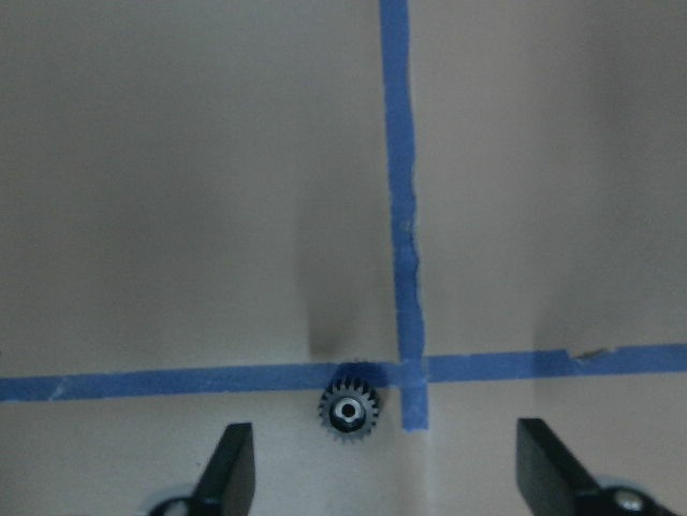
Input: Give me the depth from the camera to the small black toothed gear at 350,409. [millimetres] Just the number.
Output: 182
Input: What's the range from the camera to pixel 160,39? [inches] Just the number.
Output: 7.2
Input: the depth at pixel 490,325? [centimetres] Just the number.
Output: 17.9
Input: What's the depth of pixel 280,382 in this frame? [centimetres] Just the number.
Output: 18.9
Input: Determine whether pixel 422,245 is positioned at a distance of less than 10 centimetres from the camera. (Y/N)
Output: N.
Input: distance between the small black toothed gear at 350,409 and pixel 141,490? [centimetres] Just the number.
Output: 9.3
